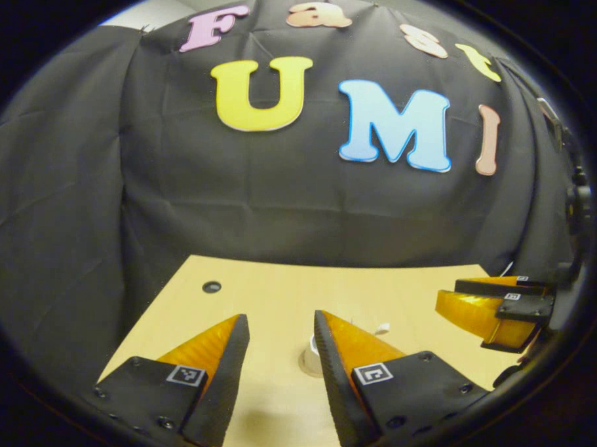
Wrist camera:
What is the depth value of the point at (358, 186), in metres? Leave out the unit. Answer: 0.679
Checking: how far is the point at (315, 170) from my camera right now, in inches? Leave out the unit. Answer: 26.3
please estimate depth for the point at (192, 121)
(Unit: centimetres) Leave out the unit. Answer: 59.7
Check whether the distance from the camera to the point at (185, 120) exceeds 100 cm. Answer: no
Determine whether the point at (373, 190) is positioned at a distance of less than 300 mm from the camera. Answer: no
